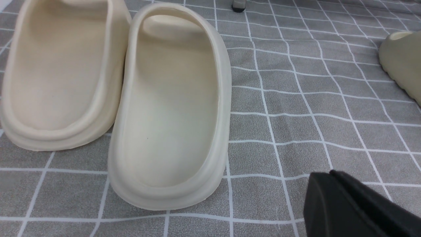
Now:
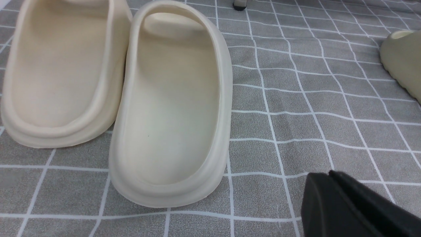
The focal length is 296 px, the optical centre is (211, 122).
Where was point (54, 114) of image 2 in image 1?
[53, 117]
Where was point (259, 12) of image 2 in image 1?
[258, 13]
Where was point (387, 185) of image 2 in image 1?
[386, 186]
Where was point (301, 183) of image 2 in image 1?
[300, 185]
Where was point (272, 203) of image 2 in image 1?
[271, 205]
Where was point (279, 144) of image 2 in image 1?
[278, 146]
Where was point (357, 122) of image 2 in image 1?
[356, 123]
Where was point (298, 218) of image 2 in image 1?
[298, 219]
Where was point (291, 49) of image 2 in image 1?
[290, 51]
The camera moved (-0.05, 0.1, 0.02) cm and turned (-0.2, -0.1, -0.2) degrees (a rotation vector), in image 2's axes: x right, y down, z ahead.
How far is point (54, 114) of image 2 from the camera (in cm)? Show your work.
In image 1: (53, 117)
Lens distortion: small
Corrected for the turn = (53, 117) rotated by (0.2, 0.1, 0.2) degrees = (54, 115)
Shift in y = 115 - 114 = 1 px, too small to triangulate
Estimated depth ≈ 24.0 cm
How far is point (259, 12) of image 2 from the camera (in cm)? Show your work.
In image 1: (258, 13)
Lens distortion: small
Corrected for the turn = (258, 13) rotated by (0.2, 0.1, 0.2) degrees = (259, 12)
Shift in x = 259 - 259 = 0 px, too small to triangulate
Estimated depth ≈ 47.5 cm
